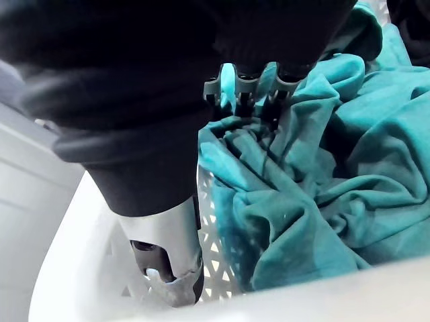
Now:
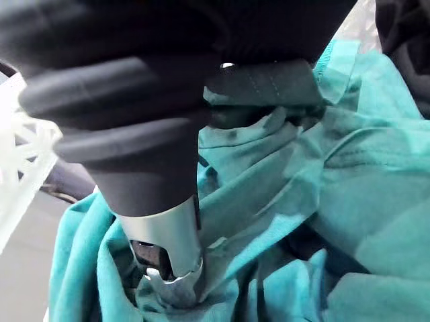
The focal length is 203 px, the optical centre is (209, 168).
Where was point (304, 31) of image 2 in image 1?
on the gripper
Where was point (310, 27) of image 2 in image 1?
on the gripper
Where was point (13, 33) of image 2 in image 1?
on the gripper
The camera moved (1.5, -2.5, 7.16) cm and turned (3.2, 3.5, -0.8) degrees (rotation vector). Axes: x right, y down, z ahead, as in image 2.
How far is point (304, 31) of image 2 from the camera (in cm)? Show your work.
Same point in image 1: it moves with the camera, so can't triangulate
Depth ≈ 6.2 cm
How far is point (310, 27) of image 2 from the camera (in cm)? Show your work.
Same point in image 1: it moves with the camera, so can't triangulate
Depth ≈ 6.1 cm
